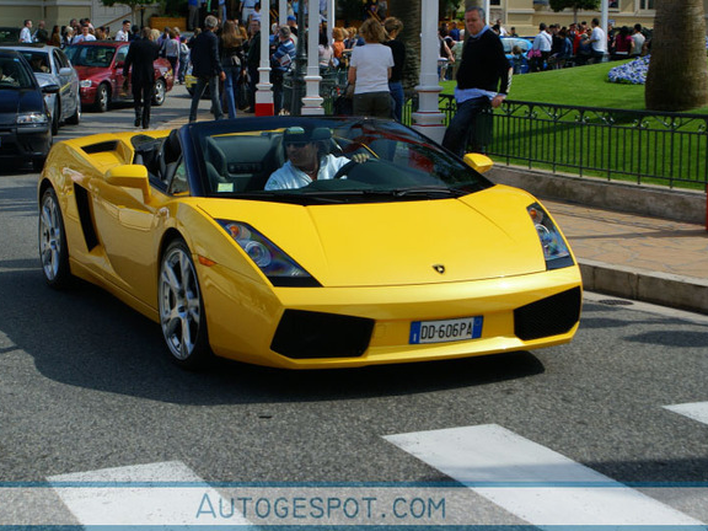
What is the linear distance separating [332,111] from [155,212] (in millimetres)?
14043

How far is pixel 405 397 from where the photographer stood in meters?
5.71

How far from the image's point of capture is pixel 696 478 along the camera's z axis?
458 centimetres

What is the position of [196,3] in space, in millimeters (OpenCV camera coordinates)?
(-6947, -11542, 53921)

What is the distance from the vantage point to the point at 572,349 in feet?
22.5

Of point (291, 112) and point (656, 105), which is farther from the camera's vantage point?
point (291, 112)

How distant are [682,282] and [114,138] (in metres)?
3.99

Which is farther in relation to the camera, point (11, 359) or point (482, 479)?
point (11, 359)

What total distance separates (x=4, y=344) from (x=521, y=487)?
11.7ft

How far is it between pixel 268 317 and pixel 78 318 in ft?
8.09

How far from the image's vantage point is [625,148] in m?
12.1

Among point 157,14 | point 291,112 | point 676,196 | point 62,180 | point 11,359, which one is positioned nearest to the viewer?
point 11,359

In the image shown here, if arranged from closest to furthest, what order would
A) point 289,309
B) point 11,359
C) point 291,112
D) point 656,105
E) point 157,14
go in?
point 289,309 < point 11,359 < point 656,105 < point 291,112 < point 157,14

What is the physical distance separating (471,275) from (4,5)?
2682 inches

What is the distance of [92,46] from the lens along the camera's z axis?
30143mm

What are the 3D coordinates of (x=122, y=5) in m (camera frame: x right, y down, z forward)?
(-12.86, -14.43, 68.04)

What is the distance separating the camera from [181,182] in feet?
22.0

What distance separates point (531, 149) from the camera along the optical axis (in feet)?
43.2

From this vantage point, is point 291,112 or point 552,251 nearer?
point 552,251

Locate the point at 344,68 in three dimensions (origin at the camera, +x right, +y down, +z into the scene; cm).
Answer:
(-20, -432, 2687)

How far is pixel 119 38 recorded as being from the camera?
141ft

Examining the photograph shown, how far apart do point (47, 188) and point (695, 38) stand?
1000cm

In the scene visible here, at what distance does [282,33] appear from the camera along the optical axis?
24.6 m
